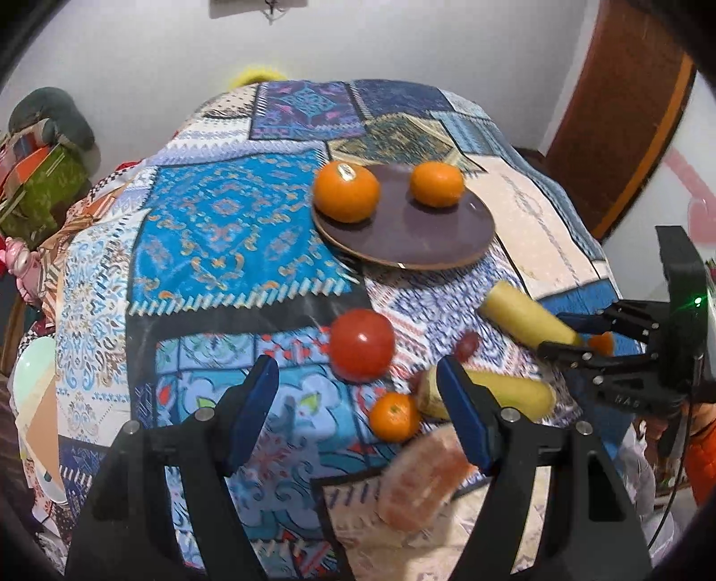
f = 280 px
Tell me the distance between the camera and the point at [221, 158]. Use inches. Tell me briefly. The point at [221, 158] sits about 13.3 inches away.
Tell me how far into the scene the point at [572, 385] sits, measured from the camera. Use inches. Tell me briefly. 7.6 inches.
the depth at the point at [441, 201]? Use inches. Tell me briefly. The depth is 10.9 inches.
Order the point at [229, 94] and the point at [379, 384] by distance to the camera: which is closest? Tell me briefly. The point at [379, 384] sits closer.
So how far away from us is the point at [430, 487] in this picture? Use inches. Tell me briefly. Roughly 5.1 inches.
